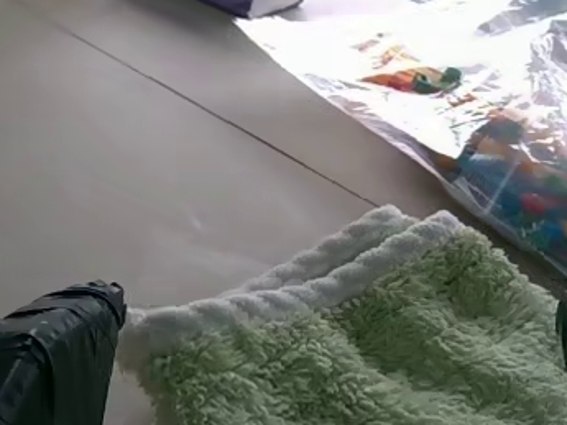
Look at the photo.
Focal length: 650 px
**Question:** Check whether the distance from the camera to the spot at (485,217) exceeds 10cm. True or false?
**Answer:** True.

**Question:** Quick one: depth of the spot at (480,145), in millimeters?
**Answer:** Around 307mm.

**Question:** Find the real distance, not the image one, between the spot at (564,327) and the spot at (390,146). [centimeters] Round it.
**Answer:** Around 27cm.

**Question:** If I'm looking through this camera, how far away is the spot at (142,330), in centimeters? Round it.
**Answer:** Around 14cm.

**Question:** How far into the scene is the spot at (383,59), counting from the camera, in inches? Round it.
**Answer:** Around 14in.

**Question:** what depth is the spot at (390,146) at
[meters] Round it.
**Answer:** Around 0.36m.

